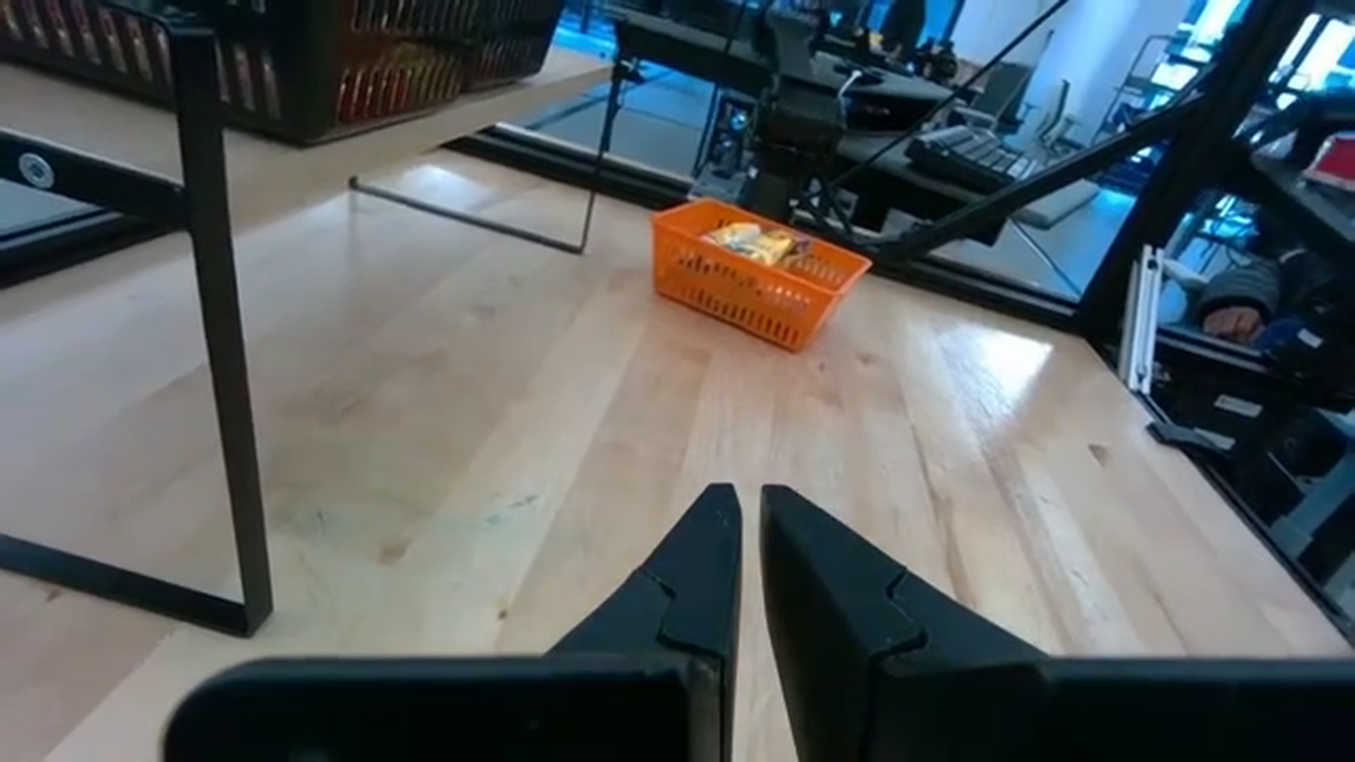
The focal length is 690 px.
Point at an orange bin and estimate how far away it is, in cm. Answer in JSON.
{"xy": [778, 299], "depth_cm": 50.6}
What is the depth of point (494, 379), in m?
0.395
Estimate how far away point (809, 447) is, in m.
0.414
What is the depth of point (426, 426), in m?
0.345
